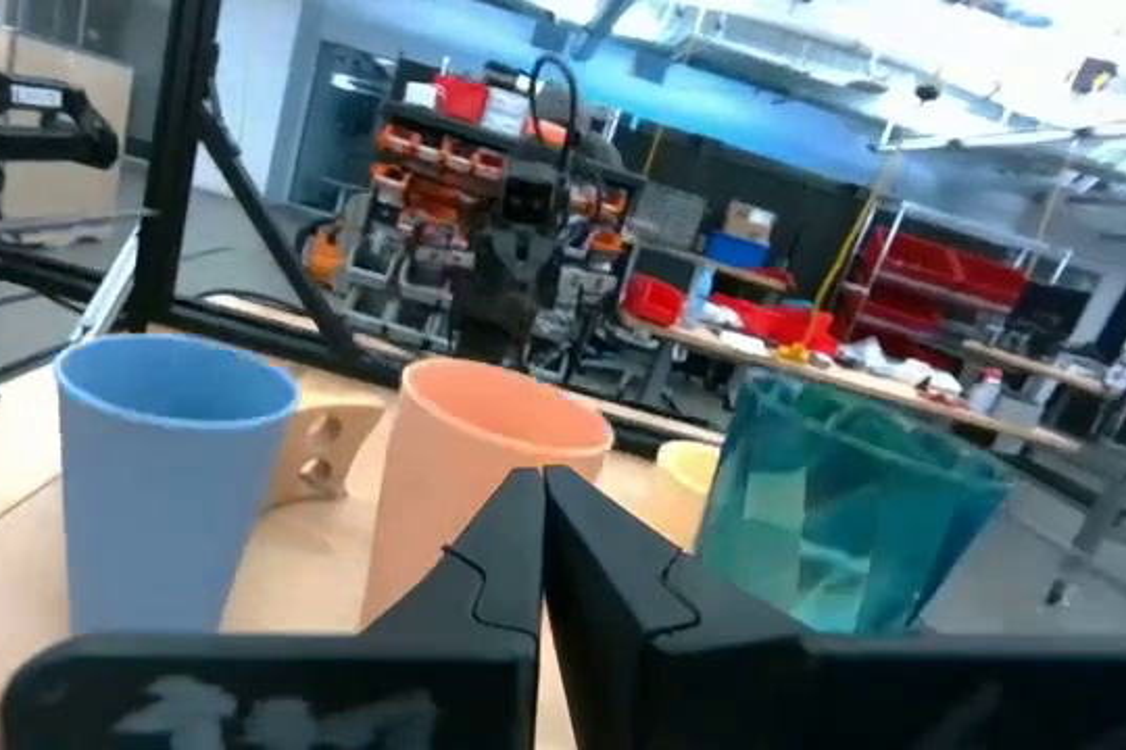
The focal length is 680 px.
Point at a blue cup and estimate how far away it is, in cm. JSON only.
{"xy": [215, 388], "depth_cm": 27.6}
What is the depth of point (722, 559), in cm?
24.2
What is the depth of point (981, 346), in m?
3.485
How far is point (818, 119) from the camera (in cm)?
460.7
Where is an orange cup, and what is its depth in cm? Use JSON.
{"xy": [476, 396], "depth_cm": 27.1}
